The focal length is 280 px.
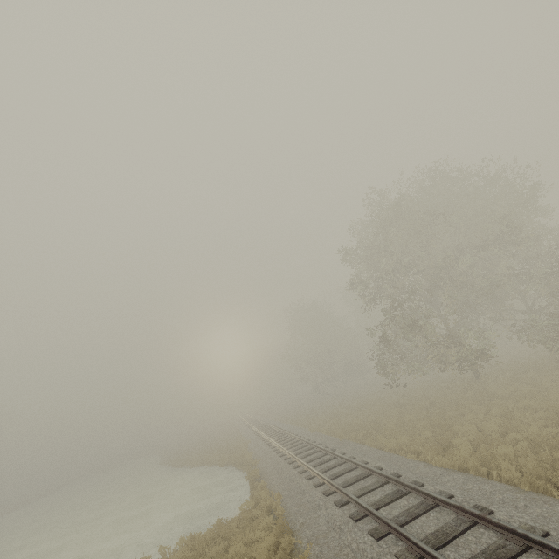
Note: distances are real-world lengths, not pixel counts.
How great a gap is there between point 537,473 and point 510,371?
15685mm

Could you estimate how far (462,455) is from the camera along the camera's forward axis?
9.92 meters

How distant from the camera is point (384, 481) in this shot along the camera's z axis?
31.6ft

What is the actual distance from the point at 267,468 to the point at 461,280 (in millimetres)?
18292

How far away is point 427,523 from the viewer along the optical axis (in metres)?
6.88

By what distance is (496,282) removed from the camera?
2080 centimetres

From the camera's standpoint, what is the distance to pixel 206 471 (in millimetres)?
25078

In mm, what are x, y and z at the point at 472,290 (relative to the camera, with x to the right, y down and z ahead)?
(14493, 818, 20938)

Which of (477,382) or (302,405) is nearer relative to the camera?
(477,382)

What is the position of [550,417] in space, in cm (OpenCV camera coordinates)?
(1016, 515, 1047)

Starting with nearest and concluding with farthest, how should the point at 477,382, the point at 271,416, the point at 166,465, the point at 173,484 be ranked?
1. the point at 477,382
2. the point at 173,484
3. the point at 166,465
4. the point at 271,416

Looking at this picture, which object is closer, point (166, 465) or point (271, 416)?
point (166, 465)

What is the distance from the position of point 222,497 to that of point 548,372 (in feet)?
68.4

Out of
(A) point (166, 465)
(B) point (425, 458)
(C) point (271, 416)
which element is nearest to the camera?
(B) point (425, 458)

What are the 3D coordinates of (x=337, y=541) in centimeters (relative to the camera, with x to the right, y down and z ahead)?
(159, 717, 766)

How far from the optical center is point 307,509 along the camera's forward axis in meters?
10.0

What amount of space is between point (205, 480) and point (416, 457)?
708 inches

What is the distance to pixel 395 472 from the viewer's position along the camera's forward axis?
10.0m

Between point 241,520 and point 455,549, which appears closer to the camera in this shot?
point 455,549

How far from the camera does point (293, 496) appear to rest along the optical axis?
11555mm
